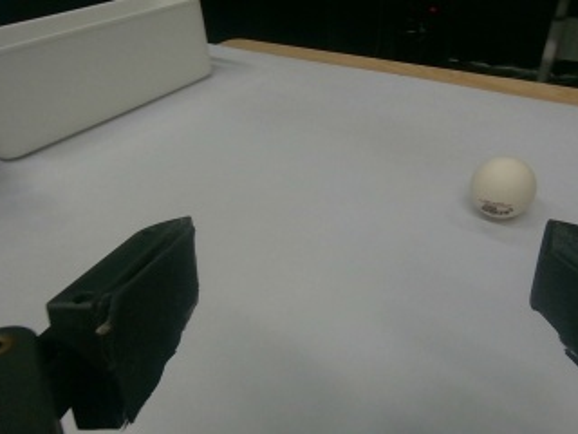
For the long white bin near (69, 75) and the small white ball near (504, 187), whose distance to the camera is larger?
Answer:
long white bin
Camera-to-pixel (100, 134) range in centimeters?
Answer:
42.4
Which has more distance from the camera: pixel (22, 149) or pixel (510, 152)?
Answer:
pixel (22, 149)
Depth of pixel (93, 62) from the viewer in centimeters?
Answer:
41.0
Could you estimate how far pixel (389, 389) is from the camera in centimeters?
Answer:
17.3
Depth estimate for pixel (316, 160), please. Give it in centimeters.
Answer:
33.2
What's the range from the camera to pixel (309, 187) in centimeters?
Answer:
30.4
